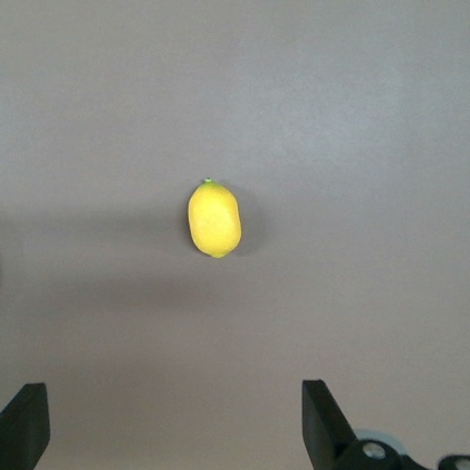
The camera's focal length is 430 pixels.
Operator: For alignment with the lemon @ (213, 210), how much vertical motion in the tool frame does the gripper need in metres? Just the number. Count up as positive.
Robot: 0.044
Operator: To grab the lemon @ (213, 210), do I steer left or right?
Robot: right
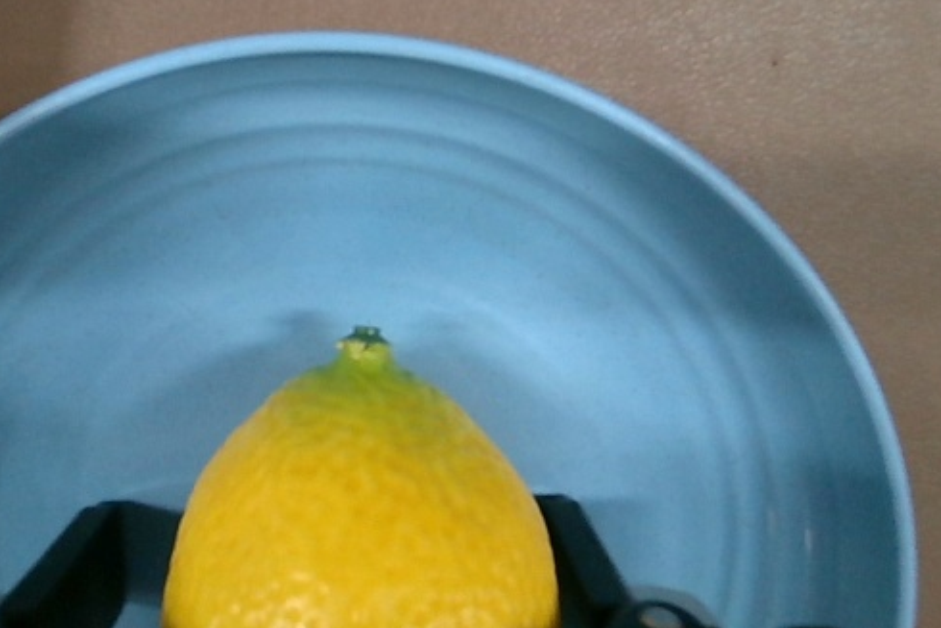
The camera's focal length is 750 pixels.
Operator: For alignment with the blue plate @ (47, 337), how much vertical motion in the tool frame does the gripper need in metres? Just the number. Use signs: + is up.
Robot: 0.047
Operator: To grab the blue plate @ (47, 337), do I steer left or right?
Robot: left
